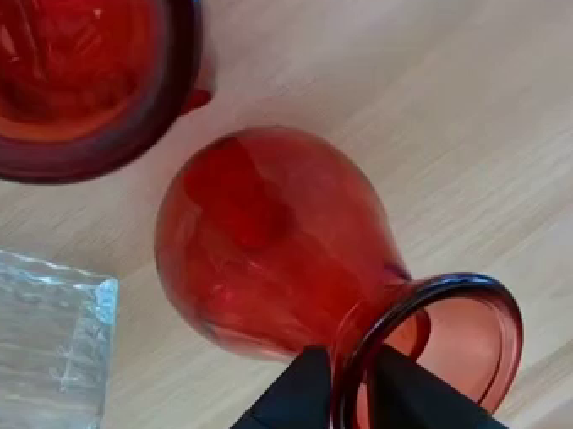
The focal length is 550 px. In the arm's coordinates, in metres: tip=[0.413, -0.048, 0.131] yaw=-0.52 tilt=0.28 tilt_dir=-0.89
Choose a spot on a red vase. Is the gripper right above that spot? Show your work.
Red vase: pixel (286, 281)
Spot straight below the gripper: (254, 212)
Error right in the image ≈ -0.007 m, ignoring height (the point only appears right of the landing spot because of the viewpoint)
Error up in the image ≈ 0.011 m, ignoring height (the point only appears below the landing spot because of the viewpoint)
Image right, in the arm's axes = (cos(yaw), sin(yaw)) = (cos(-0.52), sin(-0.52)) = (0.868, -0.497)
Image up, in the arm's axes = (-sin(yaw), cos(yaw)) = (0.497, 0.868)
Move = error right · image right + error up · image up = -0.007 · (0.868, -0.497) + 0.011 · (0.497, 0.868) = (-0.001, 0.013) m
Goal = tip + move = (0.413, -0.048) + (-0.001, 0.013) = (0.412, -0.035) m
Distance to move = √((-0.001)² + 0.013²) = 0.013 m
Lined up (within 0.02 m)? 0.013 < 0.02, so yes
